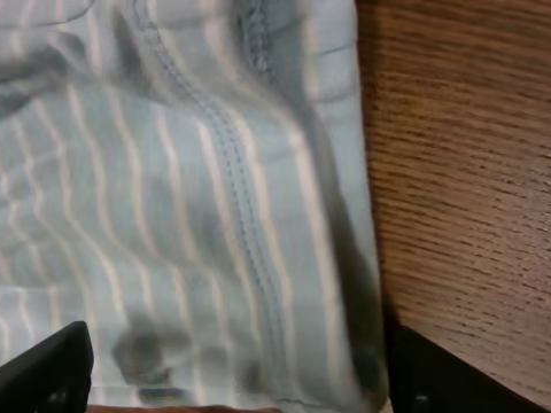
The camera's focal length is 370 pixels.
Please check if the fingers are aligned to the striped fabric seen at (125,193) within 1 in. No
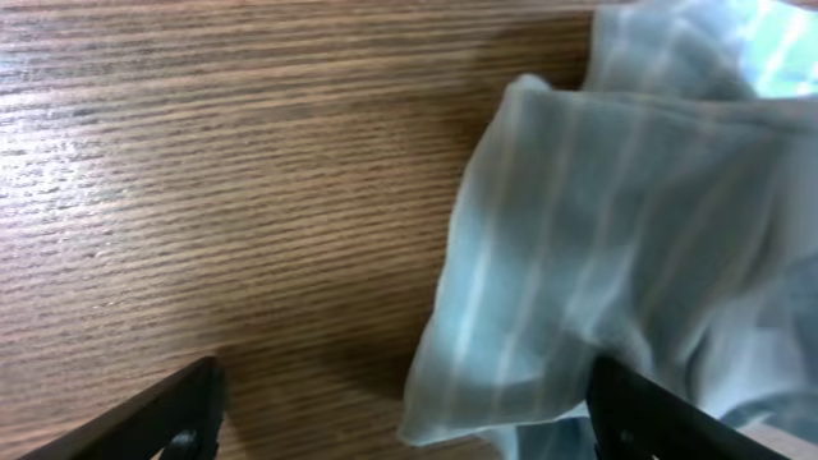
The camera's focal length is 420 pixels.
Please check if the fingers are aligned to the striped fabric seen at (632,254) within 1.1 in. No
